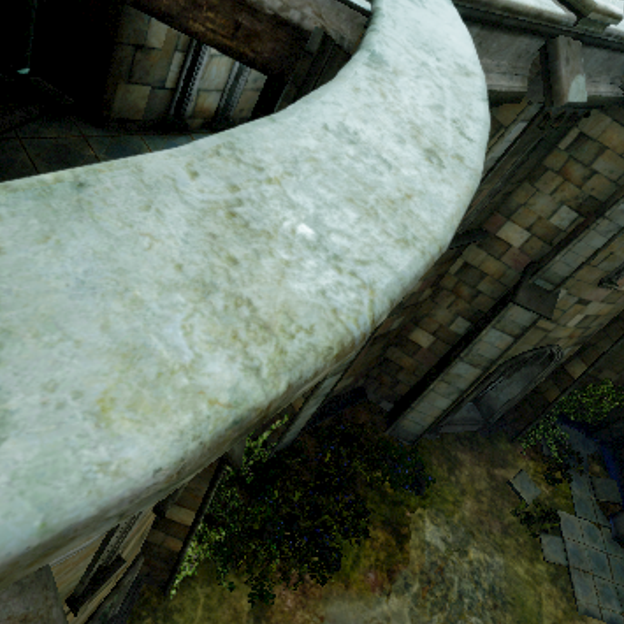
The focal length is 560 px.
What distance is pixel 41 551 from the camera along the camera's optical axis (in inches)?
37.2

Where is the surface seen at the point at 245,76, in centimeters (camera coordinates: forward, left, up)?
(948, 115, 403)

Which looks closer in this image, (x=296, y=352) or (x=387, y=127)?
(x=296, y=352)

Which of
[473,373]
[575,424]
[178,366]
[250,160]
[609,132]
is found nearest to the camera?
[178,366]

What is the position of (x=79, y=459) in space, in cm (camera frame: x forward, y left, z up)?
(102, 42, -27)

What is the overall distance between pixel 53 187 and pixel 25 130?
25.6 feet

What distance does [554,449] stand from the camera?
1771 cm

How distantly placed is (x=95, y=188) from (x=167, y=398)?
63 cm

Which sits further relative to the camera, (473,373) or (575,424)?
(575,424)

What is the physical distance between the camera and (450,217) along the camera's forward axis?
221 centimetres

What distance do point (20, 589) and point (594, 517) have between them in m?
18.8

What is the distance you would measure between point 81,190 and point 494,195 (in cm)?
1040

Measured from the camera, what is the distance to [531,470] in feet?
55.8

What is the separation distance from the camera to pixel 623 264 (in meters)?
12.1

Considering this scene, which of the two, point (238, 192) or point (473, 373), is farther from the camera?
point (473, 373)

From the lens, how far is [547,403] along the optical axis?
16.4 m

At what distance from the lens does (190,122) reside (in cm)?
965

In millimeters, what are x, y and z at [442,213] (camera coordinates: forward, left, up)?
(2195, -507, 387)

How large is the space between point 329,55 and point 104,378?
9.72 ft

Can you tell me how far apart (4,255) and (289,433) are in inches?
469

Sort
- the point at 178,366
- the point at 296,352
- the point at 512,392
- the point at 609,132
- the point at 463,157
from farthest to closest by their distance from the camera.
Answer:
the point at 512,392
the point at 609,132
the point at 463,157
the point at 296,352
the point at 178,366

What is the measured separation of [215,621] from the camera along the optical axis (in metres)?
10.6

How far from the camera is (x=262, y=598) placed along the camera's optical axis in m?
11.2
